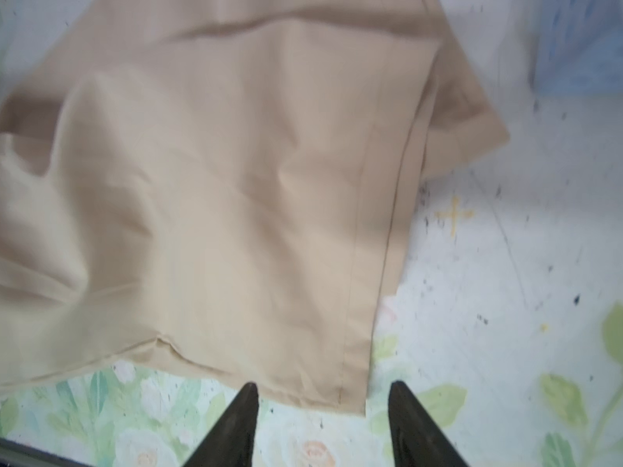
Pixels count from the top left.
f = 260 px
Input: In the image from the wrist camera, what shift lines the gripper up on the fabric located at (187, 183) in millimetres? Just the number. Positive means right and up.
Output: [-86, +45]
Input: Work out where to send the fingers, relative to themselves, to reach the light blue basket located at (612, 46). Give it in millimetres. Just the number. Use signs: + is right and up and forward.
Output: [+121, +108, +69]
